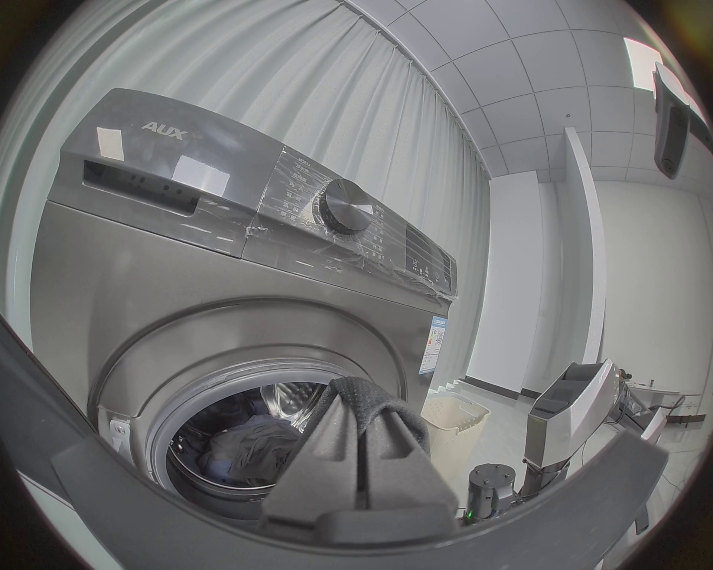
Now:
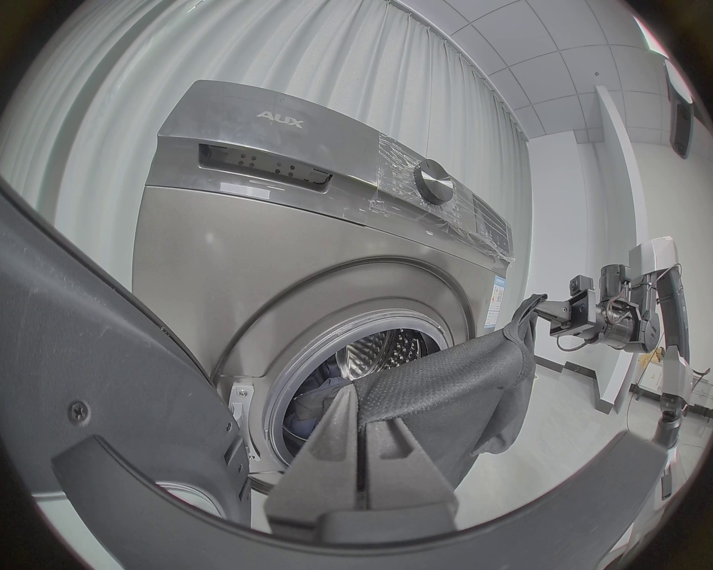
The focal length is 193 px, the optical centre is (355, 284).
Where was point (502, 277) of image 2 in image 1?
[443, 318]
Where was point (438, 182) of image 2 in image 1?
[352, 206]
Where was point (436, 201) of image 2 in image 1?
[346, 230]
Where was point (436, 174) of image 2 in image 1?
[349, 197]
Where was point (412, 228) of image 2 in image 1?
[309, 262]
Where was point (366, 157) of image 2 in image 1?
[254, 173]
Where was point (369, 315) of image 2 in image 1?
[249, 366]
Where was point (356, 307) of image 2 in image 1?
[233, 355]
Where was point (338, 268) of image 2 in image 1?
[204, 308]
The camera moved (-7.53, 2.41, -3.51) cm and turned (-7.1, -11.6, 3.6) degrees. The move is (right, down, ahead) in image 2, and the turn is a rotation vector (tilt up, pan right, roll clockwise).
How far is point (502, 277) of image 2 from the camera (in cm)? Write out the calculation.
Match in image 1: (443, 318)
Lens distortion: too large to triangulate
Estimated depth ≈ 35.2 cm
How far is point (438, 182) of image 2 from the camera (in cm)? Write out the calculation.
Match in image 1: (352, 206)
Lens distortion: too large to triangulate
Estimated depth ≈ 21.0 cm
